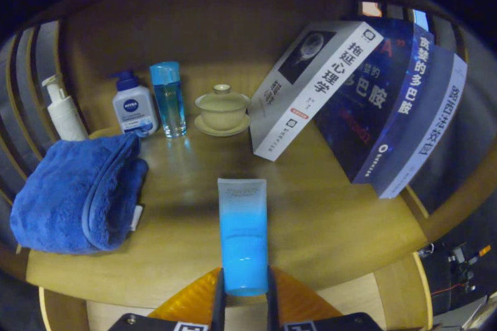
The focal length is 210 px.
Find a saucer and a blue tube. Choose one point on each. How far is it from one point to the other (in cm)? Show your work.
Saucer: pixel (241, 125), depth ≈ 29.5 cm
Blue tube: pixel (241, 283), depth ≈ 12.3 cm
Difference in the image plane ≈ 18.7 cm
Depth difference = 29.5 - 12.3 = 17.2 cm
Straight-line distance = sqrt(difference in the image plane^2 + depth difference^2) = sqrt(18.7^2 + 17.2^2) = 25.4 cm
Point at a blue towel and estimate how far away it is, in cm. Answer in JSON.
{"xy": [75, 202], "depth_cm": 13.5}
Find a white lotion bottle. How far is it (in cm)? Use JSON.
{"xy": [133, 103], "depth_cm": 24.1}
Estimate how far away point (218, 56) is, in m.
0.261
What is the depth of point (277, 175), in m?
0.254
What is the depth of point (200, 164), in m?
0.261
